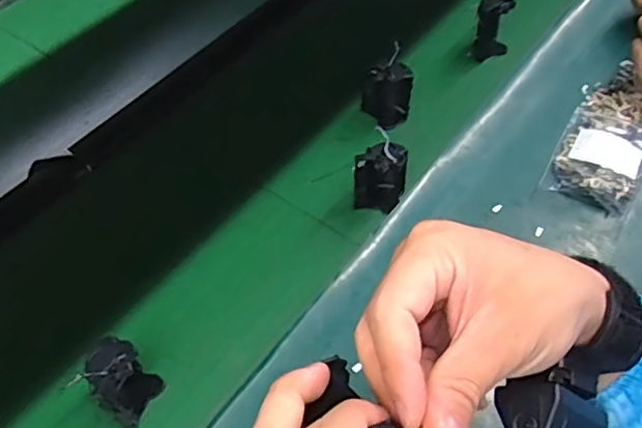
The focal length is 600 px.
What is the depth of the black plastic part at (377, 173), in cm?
61.3
